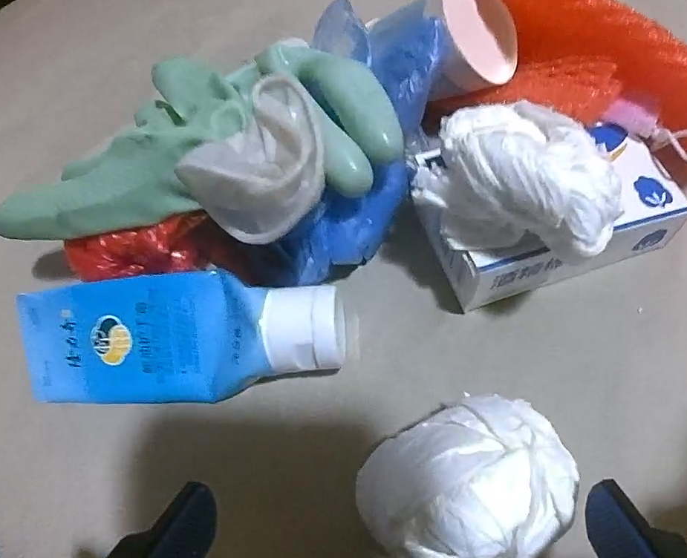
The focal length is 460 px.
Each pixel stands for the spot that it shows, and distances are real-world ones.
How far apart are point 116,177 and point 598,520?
182mm

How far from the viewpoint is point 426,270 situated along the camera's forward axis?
174 millimetres

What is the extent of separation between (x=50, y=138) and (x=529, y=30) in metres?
0.30

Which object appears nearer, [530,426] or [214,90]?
[530,426]

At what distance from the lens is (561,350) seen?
0.15m

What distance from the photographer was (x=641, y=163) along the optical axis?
15.7 centimetres

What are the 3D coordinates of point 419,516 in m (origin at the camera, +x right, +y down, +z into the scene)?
(0.018, 0.057, 0.100)

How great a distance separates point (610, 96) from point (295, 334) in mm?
161

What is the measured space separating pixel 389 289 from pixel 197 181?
0.09 metres

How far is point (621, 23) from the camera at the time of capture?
14.0cm

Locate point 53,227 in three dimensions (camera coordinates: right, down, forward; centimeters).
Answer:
(-11.3, -2.5, 15.2)

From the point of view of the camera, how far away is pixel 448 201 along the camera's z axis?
0.14 m

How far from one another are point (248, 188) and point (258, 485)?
9.5cm

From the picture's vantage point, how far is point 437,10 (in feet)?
0.54

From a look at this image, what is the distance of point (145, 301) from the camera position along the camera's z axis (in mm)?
156

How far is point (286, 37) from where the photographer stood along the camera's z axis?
0.28 metres

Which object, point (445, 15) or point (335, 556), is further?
point (445, 15)

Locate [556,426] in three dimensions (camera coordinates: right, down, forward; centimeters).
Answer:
(7.3, 4.9, 13.8)

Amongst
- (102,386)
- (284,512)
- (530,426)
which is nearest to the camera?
(530,426)

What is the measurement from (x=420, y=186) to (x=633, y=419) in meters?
0.11

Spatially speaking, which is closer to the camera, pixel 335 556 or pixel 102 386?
pixel 335 556

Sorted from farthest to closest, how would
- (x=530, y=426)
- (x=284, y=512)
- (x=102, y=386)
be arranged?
(x=102, y=386) → (x=284, y=512) → (x=530, y=426)

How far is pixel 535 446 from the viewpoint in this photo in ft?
0.35
